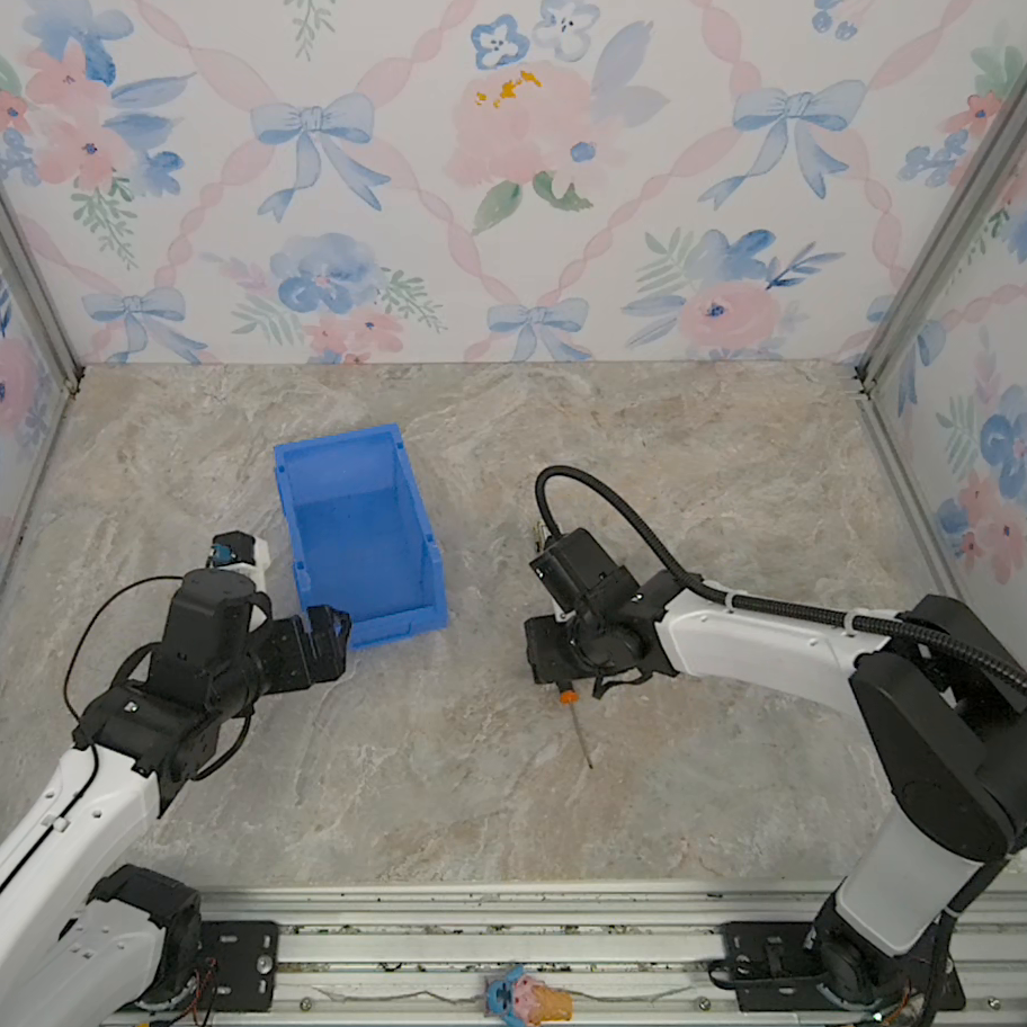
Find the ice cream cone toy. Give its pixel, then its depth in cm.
(524, 1002), 71.1 cm
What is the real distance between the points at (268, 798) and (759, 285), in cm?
90.1
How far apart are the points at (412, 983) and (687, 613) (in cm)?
42.5
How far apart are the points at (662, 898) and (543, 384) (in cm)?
66.5
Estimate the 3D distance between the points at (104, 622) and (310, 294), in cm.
61.5
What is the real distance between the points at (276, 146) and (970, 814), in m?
0.913
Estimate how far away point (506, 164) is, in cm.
101.4
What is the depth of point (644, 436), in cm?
115.1
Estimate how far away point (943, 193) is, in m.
1.032
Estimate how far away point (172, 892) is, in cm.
68.1
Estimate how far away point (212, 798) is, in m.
0.851
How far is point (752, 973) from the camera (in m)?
0.749
